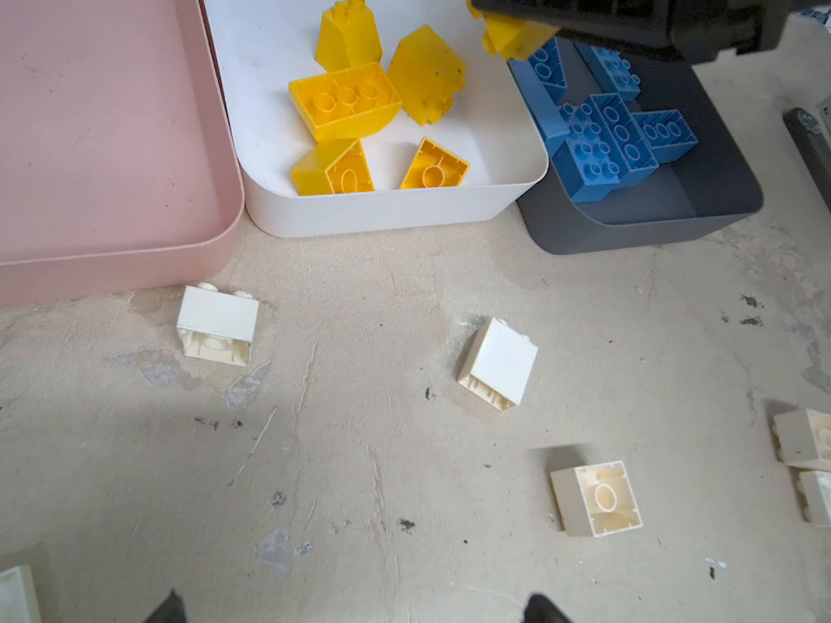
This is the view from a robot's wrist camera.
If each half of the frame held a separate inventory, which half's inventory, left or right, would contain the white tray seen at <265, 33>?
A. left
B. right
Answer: A. left
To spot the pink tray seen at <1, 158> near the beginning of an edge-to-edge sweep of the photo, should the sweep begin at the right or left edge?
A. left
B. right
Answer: A. left
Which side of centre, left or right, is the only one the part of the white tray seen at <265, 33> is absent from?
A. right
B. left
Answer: A. right
